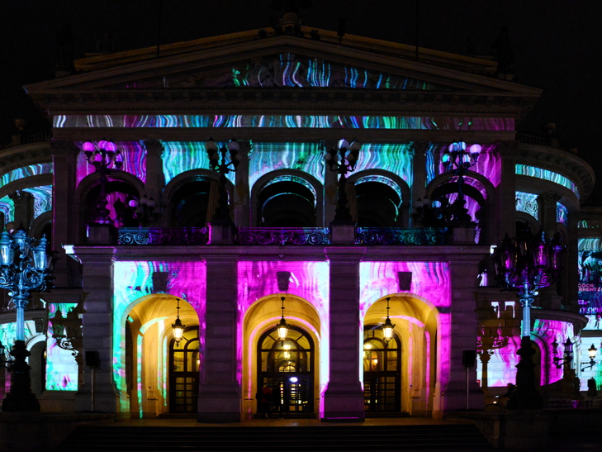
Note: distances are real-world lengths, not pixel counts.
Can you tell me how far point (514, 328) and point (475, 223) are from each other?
1046 cm

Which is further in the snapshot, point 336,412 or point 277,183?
point 277,183

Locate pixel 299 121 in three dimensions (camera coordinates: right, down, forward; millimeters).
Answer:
(-80, -5079, 47220)

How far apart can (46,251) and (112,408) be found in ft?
25.9

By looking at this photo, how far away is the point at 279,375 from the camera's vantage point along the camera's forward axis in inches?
1593

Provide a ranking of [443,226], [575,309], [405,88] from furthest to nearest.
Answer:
[575,309]
[405,88]
[443,226]

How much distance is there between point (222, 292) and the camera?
116ft

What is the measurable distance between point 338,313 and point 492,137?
1663 centimetres

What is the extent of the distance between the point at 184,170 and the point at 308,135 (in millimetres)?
6300

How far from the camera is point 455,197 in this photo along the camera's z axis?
168 feet

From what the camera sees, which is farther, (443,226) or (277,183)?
(277,183)

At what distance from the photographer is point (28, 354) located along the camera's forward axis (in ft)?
93.4

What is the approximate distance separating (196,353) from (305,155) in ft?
37.4

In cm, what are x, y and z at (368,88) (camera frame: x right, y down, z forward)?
(327, -666, 4710)

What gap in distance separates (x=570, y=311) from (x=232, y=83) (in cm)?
2336

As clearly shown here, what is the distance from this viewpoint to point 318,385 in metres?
39.9

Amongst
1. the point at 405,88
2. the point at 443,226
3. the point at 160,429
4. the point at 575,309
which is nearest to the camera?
the point at 160,429

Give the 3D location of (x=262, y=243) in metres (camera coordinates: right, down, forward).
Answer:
(-1.43, 0.64, 36.02)

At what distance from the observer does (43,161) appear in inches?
2124

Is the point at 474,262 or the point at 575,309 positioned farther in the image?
the point at 575,309

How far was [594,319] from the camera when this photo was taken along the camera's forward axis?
63971 millimetres

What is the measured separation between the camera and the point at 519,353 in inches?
1128

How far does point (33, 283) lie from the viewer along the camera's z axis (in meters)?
29.4
